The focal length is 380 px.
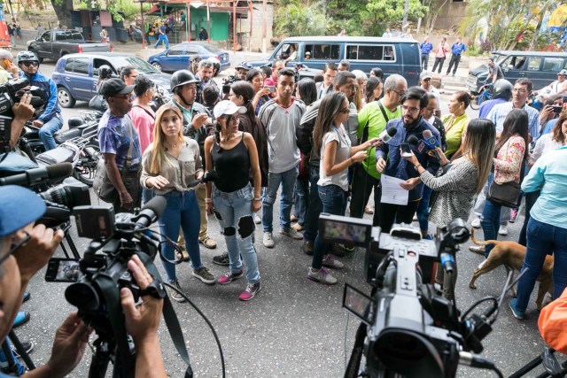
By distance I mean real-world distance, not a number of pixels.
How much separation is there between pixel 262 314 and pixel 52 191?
2.10 m

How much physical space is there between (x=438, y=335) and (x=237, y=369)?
1.98m

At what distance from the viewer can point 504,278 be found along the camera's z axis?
13.0ft

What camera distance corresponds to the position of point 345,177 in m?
3.58

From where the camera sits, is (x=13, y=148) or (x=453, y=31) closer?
(x=13, y=148)

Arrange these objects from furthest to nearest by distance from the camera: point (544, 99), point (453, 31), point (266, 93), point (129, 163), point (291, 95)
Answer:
point (453, 31)
point (544, 99)
point (266, 93)
point (291, 95)
point (129, 163)

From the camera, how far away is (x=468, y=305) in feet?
11.5

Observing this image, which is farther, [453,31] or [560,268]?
[453,31]

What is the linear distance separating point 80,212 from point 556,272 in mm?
3331

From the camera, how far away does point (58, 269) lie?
1.54 metres

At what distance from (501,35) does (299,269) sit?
65.5 ft

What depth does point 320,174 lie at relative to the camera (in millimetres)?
3613

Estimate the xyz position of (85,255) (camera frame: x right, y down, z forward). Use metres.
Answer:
(-0.73, 0.25, 1.42)

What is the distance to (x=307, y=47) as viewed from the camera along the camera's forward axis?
1188 centimetres

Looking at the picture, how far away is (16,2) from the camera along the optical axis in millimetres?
27250

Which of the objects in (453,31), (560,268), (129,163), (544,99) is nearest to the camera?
(560,268)

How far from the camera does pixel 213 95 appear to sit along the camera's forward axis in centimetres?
493

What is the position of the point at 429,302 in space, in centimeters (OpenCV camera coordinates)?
(49, 38, 130)

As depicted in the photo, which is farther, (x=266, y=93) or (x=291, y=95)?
(x=266, y=93)

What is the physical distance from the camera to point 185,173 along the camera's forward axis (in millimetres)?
3266

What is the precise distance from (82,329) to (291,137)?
10.2 feet

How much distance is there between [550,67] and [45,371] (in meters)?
14.8

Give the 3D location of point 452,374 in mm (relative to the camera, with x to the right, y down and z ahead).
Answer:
(550, 606, 1252)
